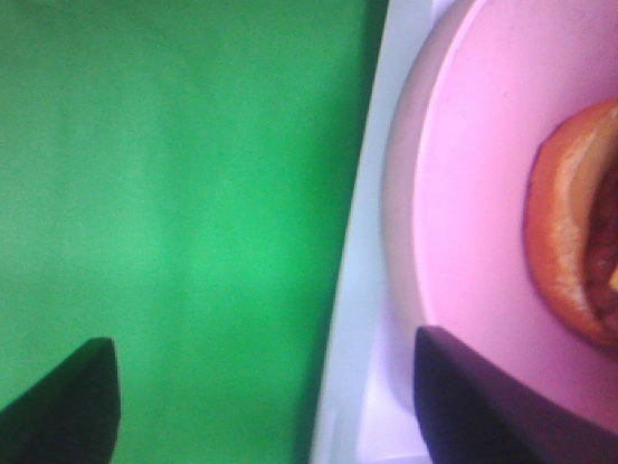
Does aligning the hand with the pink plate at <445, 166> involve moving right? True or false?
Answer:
True
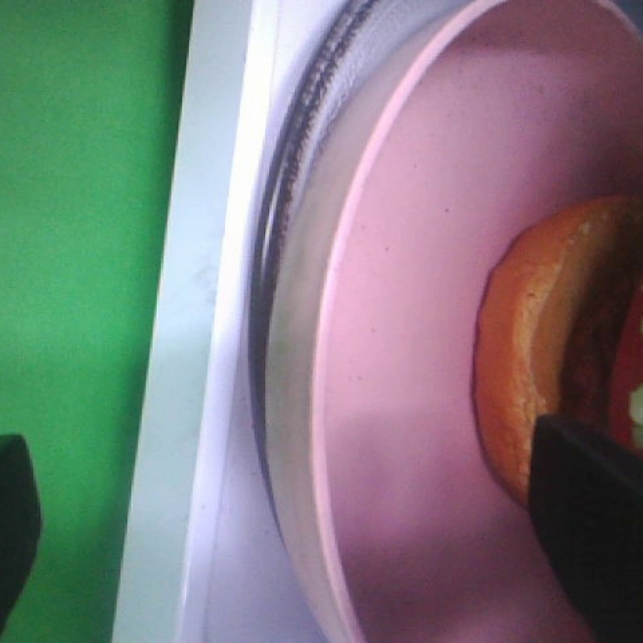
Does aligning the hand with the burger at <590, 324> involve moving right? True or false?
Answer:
True
